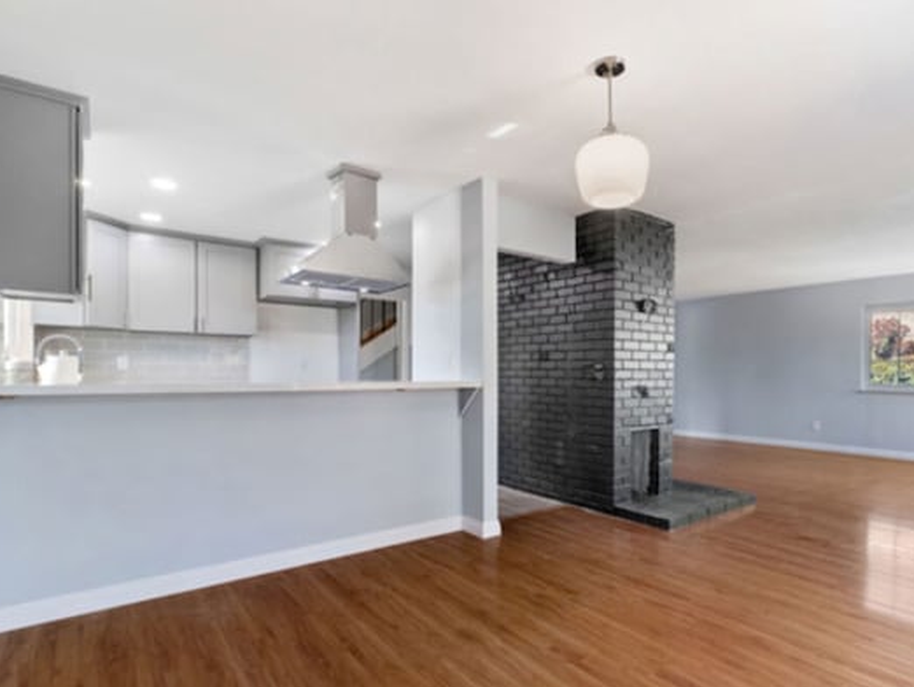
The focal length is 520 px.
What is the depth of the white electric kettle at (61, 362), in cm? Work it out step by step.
Opposite edges: (59, 332), (59, 385)
Physical size ≈ 31.1 cm
Size in the image = 385 - 332 = 53 px
Depth = focal length · physical size / size in the image = 520 · 31.1 / 53 = 305.1 cm
